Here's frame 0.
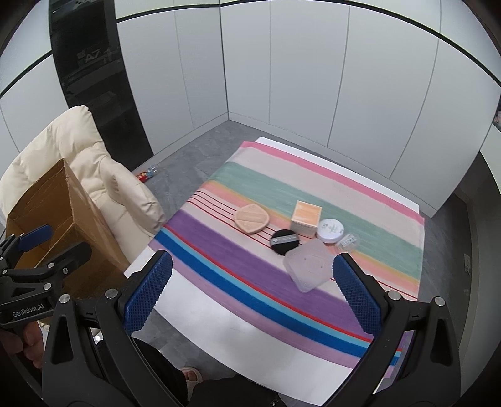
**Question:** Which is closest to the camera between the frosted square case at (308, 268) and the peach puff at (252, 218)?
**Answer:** The frosted square case

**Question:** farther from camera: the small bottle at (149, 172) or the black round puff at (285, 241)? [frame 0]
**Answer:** The small bottle

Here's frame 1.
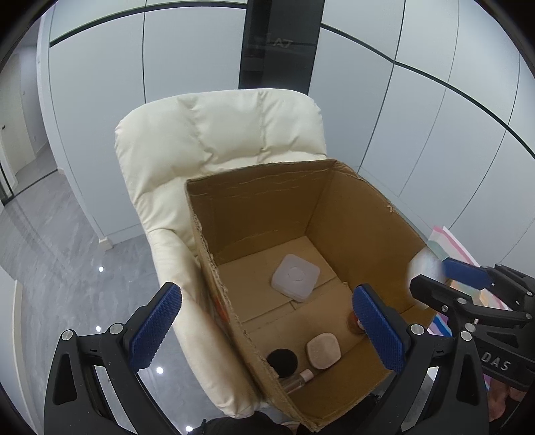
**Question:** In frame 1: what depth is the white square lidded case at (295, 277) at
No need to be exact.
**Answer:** ~0.39 metres

